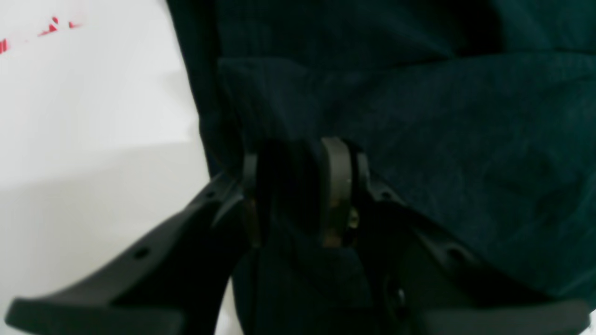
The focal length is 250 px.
- what is distance of the spot at (149, 59) to the camera
No need to be exact. Say it as you would aloud.
- Five inches
- depth from camera for the spot at (293, 36)
No need to be exact. Say it as you would aloud.
- Five inches
- In this picture, how far from the camera is the spot at (440, 188)? No need to be exact. Say it as you would aloud.
- Five inches
- How far is the spot at (560, 246) from me, looking through this camera? No need to be exact. Say it as you would aloud.
- Five inches
